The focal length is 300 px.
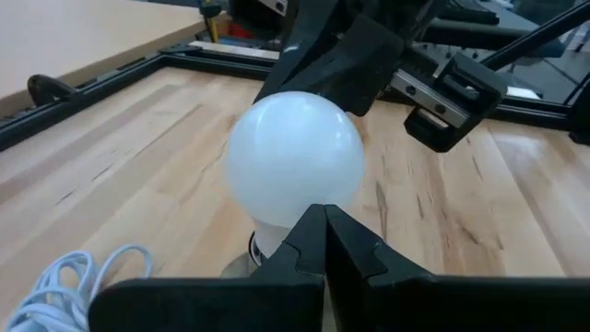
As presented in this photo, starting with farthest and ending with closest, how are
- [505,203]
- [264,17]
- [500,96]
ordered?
[505,203]
[264,17]
[500,96]

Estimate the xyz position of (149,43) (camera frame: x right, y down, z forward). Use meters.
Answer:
(-0.340, -0.289, 0.682)

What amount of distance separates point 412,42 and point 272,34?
10.2cm

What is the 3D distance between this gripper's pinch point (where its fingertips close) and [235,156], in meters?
0.043

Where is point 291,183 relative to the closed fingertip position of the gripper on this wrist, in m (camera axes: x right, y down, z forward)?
(-0.012, -0.014, 0.000)

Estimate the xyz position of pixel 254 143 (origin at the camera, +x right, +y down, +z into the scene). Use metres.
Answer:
(-0.016, -0.010, 0.112)

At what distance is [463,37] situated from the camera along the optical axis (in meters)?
0.841

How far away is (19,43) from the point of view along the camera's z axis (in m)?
0.612

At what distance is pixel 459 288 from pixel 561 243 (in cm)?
34.3

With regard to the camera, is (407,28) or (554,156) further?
(554,156)

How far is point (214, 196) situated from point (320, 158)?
21.8 centimetres

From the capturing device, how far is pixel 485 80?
0.547ft

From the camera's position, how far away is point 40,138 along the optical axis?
1.214ft

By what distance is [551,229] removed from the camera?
296 mm

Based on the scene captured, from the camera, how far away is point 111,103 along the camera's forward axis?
456 millimetres

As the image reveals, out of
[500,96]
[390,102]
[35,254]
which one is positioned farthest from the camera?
[390,102]

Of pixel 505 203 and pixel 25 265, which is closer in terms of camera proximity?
pixel 25 265

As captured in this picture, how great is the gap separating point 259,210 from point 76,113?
44.3 centimetres

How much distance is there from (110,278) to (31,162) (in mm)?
210

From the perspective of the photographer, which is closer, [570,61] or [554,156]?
[554,156]

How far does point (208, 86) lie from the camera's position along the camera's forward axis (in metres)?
0.529

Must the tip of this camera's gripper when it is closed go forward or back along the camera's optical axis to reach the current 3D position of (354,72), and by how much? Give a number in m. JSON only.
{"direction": "forward", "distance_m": 0.056}

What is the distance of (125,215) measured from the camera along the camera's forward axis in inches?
10.95

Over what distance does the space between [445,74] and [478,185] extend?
0.223m

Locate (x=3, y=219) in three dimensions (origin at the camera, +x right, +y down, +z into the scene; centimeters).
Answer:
(-26.6, 4.5, 26.7)

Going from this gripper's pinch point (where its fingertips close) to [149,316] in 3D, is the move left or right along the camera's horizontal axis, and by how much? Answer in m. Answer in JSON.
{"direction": "left", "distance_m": 0.028}

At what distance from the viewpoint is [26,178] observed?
31.1 centimetres
